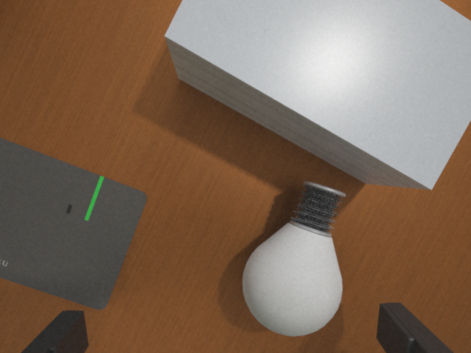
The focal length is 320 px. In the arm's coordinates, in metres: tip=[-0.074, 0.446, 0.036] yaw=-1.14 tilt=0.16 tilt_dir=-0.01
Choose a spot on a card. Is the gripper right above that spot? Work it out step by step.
Card: at (34, 216)
Going straight down, the gripper lands at: (229, 299)
Gap right in the picture ≈ -0.078 m
Gap up in the picture ≈ 0.038 m
Picture right, in the arm's axes = (cos(yaw), sin(yaw)) = (cos(-1.14), sin(-1.14)) = (0.418, -0.909)
Picture up, in the arm's axes = (-sin(yaw), cos(yaw)) = (0.909, 0.418)
Move = gap right · picture right + gap up · picture up = -0.078 · (0.418, -0.909) + 0.038 · (0.909, 0.418) = (0.002, 0.087) m
Goal = tip + move = (-0.074, 0.446) + (0.002, 0.087) = (-0.072, 0.533) m
Distance to move = √(0.002² + 0.087²) = 0.087 m
Lined up (within 0.02 m)? 0.087 ≥ 0.02, so no
